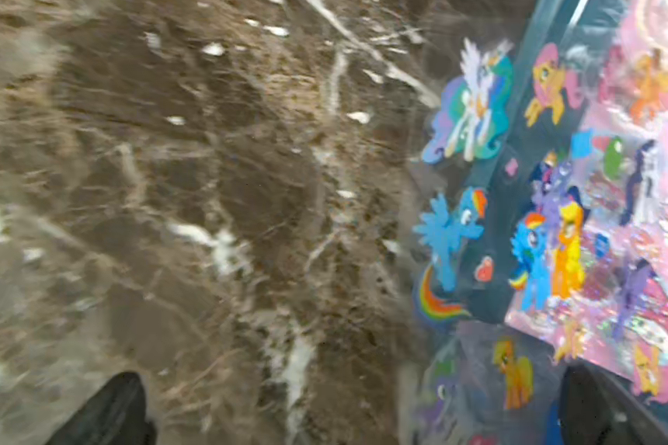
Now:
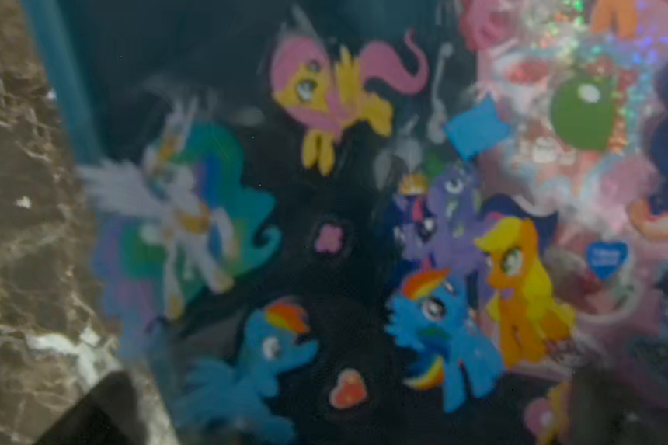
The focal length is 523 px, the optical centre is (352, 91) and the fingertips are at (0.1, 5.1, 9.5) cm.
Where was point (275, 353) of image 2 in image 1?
[466, 222]
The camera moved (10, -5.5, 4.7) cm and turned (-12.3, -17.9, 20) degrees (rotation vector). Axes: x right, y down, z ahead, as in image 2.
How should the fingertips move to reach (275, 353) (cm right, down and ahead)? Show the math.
In image 1: (466, 222)
Lens distortion: small
Without the rotation = (466, 222) rotated by (12.3, 17.9, -20) degrees = (673, 36)
Parallax in x = 673 − 275 = 398 px
Pixels from centre = 673 − 352 = 321 px
Depth = (focal length × move right − pixels from centre × move ahead) ÷ parallax = (523 × 10 − 321 × 4.7) ÷ 398 = (5230 − 1508.7) ÷ 398 = 3721.3 ÷ 398 = 9.3 cm
Right of the camera ≈ -1.4 cm
Down from the camera ≈ 4.4 cm
From the fingertips = (right, down, depth) − fingertips = (-1.4, 4.4, 9.3) − (0.1, 5.1, 9.5) = (-1.5, -0.7, -0.2) cm
Would closing now pinch that exact spot? yes
